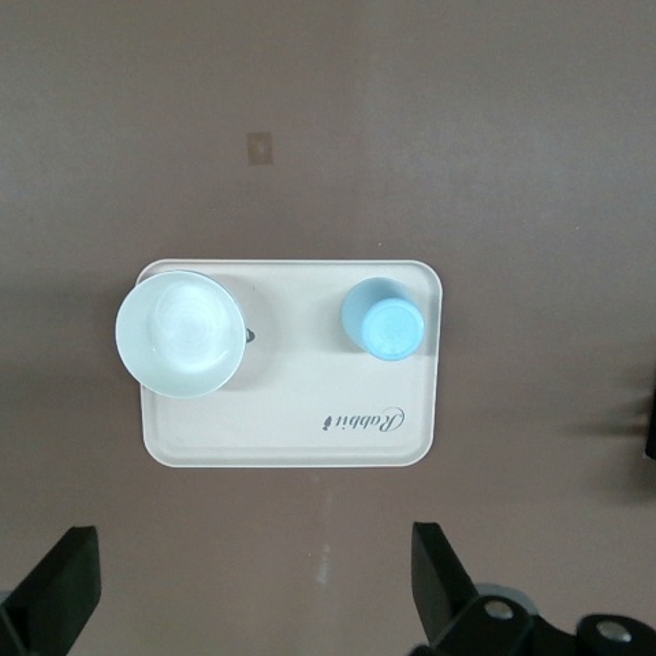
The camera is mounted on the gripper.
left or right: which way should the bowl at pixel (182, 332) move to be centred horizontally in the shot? right
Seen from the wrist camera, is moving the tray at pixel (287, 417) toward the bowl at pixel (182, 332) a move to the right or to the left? left
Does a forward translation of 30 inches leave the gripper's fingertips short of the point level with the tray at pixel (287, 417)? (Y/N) N
